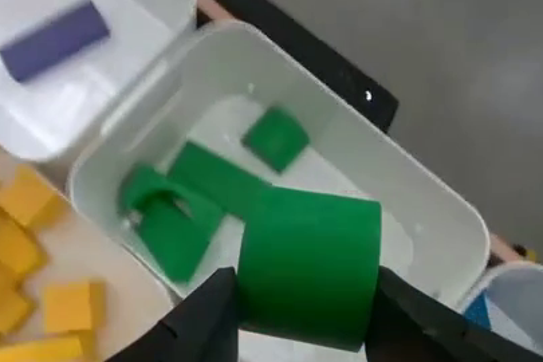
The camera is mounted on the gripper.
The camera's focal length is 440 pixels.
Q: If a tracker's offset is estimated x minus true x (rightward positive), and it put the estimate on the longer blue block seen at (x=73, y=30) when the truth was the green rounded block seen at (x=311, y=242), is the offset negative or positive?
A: Negative
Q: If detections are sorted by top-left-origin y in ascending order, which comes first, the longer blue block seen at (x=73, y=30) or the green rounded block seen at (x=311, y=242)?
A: The longer blue block
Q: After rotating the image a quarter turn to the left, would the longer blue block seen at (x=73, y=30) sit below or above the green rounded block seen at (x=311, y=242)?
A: Below
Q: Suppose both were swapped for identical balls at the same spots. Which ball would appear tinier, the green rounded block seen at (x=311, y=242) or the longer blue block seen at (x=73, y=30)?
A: The longer blue block
